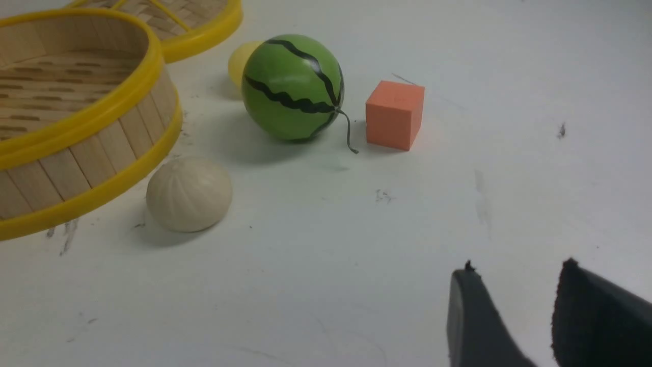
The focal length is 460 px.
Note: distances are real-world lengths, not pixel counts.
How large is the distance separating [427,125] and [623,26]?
247 mm

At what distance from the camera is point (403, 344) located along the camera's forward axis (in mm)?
241

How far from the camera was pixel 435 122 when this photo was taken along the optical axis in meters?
0.36

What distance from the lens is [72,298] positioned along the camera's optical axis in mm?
269

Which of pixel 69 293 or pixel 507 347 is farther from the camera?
pixel 69 293

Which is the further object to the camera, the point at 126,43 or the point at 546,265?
the point at 126,43

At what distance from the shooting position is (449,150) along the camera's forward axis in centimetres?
33.8

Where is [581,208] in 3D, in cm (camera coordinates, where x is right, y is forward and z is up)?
(15.7, 29.6, -1.0)

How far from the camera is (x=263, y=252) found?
0.934 feet

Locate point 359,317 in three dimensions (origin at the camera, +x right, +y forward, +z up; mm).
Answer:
(13, 252, -69)

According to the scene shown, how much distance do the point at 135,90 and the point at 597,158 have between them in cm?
31.9

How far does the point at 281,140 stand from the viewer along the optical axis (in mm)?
354

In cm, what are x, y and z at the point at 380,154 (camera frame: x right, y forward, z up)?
(3.3, 33.9, 2.8)

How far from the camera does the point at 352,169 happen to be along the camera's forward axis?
32.9 centimetres

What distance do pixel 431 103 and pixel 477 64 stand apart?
73mm

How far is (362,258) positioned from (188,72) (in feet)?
0.85

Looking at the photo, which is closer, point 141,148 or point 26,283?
point 26,283

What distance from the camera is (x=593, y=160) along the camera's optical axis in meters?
0.33

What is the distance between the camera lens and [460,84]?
392mm

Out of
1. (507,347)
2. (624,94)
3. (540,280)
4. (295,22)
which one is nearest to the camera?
(507,347)

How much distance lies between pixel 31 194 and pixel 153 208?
7.7cm

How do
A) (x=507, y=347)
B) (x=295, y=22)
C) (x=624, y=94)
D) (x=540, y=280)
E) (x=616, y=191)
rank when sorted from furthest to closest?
(x=295, y=22) → (x=624, y=94) → (x=616, y=191) → (x=540, y=280) → (x=507, y=347)

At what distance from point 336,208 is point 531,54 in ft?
0.81
